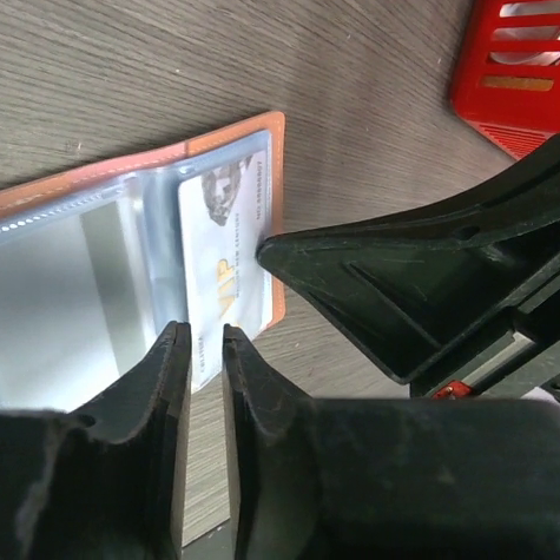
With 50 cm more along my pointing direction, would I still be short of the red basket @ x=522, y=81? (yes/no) No
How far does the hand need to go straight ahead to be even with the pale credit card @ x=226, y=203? About 5.2 cm, forward only.
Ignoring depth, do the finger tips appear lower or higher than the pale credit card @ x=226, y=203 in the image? In the image, the finger tips appear lower than the pale credit card @ x=226, y=203.
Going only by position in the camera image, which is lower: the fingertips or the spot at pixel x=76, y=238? In the camera image, the fingertips appear lower than the spot at pixel x=76, y=238.
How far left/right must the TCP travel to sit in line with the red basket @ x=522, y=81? It comes to 19.5 cm to the right.
